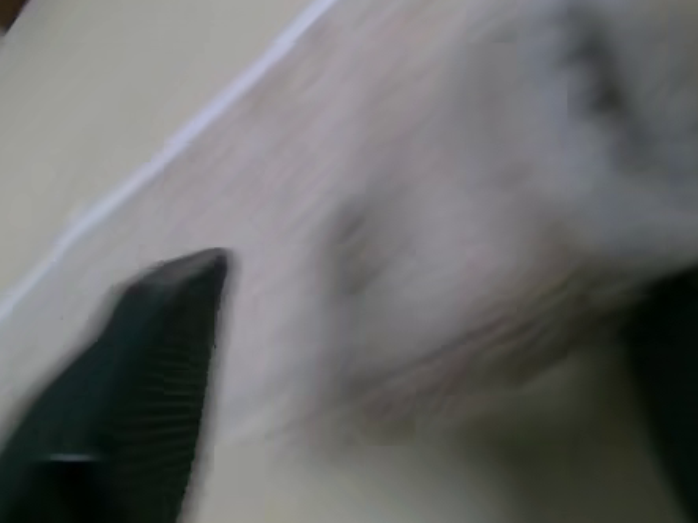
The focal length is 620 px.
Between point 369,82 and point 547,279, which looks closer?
point 547,279

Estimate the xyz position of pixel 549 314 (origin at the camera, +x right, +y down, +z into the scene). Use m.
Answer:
(0.025, 0.007, 0.079)

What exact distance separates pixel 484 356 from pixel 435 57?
0.05 m

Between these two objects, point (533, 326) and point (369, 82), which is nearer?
point (533, 326)

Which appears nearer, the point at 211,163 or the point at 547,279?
the point at 547,279

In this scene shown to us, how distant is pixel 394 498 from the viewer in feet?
0.32

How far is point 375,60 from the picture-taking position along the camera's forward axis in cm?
12.2

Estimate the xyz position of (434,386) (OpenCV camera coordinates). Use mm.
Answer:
(13, 18, 93)

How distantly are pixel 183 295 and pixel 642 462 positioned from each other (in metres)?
0.06

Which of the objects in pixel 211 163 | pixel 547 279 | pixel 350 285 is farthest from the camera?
pixel 211 163

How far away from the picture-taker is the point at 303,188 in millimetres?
134

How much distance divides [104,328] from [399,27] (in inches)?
3.08

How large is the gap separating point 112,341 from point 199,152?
0.12 m

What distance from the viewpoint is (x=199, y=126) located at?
187 mm

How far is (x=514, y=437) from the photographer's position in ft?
0.29

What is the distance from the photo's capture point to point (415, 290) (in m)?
0.10

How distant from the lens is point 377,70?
0.12 m

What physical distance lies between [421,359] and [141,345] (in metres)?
0.04

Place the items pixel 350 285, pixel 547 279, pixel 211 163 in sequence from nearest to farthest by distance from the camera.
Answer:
1. pixel 547 279
2. pixel 350 285
3. pixel 211 163

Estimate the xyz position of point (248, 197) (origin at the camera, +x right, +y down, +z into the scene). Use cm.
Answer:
(-2.5, -1.6, 15.4)

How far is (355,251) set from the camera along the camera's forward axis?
0.367 ft

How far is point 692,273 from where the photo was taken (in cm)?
7.1
